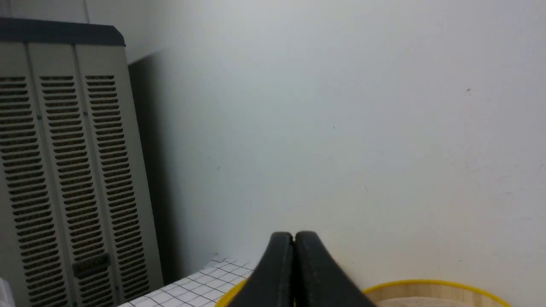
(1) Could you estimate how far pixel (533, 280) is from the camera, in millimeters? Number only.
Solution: 454
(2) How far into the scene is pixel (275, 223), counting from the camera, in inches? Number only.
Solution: 30.1
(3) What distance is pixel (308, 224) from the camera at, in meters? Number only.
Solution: 0.699
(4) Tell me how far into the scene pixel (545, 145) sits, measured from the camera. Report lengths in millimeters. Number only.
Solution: 423
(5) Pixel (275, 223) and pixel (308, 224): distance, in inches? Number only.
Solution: 3.5
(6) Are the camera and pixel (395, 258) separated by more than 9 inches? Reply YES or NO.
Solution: YES.
